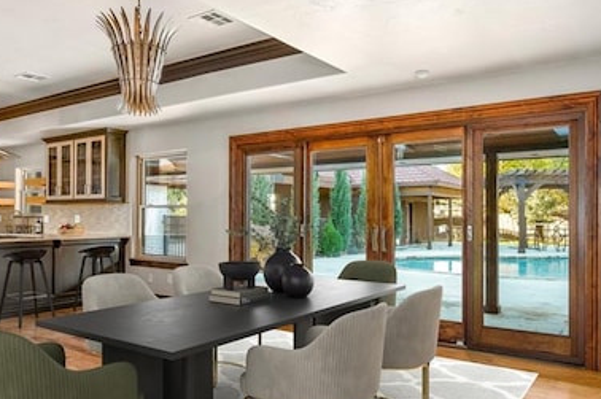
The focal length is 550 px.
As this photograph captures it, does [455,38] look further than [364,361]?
Yes

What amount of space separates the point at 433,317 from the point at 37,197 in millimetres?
7251

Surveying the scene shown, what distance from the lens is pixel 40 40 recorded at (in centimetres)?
468

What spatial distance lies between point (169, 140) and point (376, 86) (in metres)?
3.07

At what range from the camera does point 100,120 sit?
663cm

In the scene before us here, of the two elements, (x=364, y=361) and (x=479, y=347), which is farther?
(x=479, y=347)

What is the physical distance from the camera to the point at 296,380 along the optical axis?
234 centimetres

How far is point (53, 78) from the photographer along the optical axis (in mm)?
6082

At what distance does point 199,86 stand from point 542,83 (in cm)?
313

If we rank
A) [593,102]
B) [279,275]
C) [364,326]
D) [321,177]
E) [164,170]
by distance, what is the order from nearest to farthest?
[364,326] < [279,275] < [593,102] < [321,177] < [164,170]

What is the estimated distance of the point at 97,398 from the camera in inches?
79.1

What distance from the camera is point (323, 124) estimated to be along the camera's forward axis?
19.0 feet

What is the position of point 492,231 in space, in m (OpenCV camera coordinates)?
(1.68, 0.29, 4.98)

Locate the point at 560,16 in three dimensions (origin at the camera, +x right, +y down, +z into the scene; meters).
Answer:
(1.58, -1.11, 3.53)

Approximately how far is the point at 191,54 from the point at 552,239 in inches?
144

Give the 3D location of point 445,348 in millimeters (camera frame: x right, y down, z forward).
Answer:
(1292, 1346, 4980)

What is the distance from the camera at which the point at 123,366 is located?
2.16 metres

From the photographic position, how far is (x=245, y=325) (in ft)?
8.32

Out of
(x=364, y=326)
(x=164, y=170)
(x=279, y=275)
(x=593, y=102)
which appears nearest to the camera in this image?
(x=364, y=326)

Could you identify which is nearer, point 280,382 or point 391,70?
point 280,382

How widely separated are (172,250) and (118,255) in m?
0.84

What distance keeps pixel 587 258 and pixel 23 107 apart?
702cm

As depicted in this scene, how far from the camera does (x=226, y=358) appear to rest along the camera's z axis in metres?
4.46
